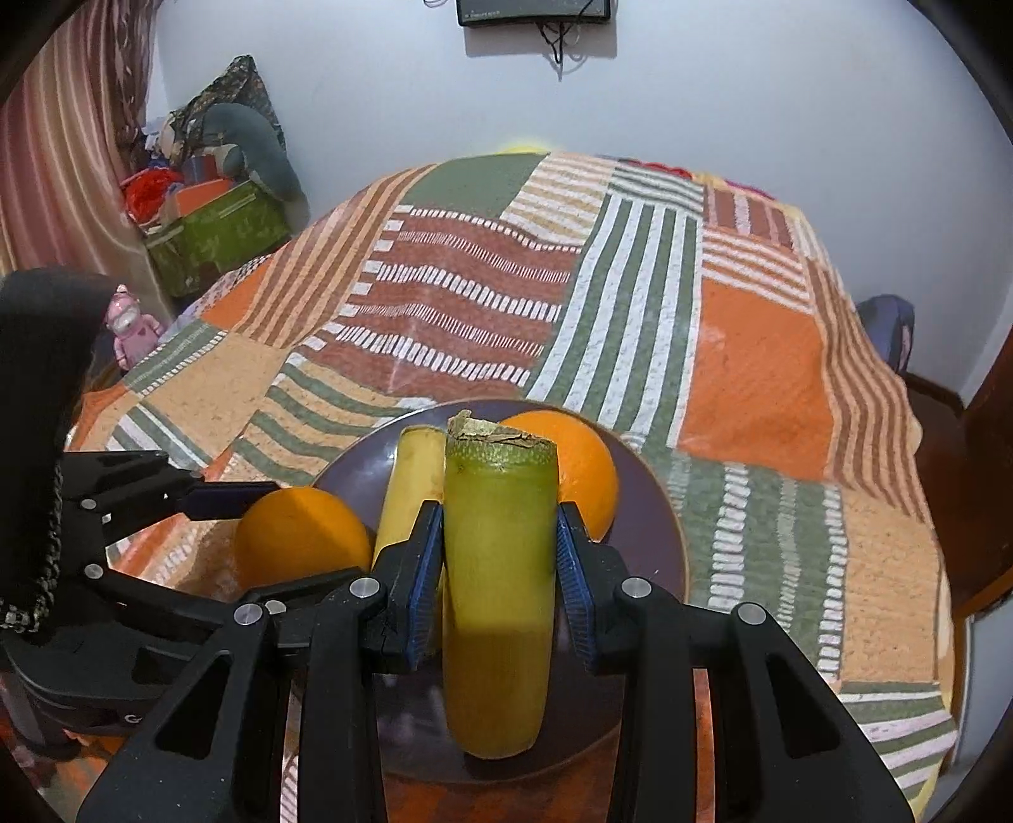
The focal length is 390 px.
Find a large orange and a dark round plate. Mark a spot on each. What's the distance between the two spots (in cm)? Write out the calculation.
Large orange: pixel (589, 481), depth: about 14.1 cm
Dark round plate: pixel (582, 707), depth: about 11.4 cm
Gap in the image plane: about 8.4 cm
Depth gap = 14.1 - 11.4 = 2.7 cm
Straight-line distance = sqrt(gap in the image plane^2 + depth gap^2) = sqrt(8.4^2 + 2.7^2) = 8.8 cm
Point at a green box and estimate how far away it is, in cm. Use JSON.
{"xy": [240, 224], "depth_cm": 104.8}
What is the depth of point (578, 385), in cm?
25.7
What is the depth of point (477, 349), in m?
0.29
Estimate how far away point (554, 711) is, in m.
0.12
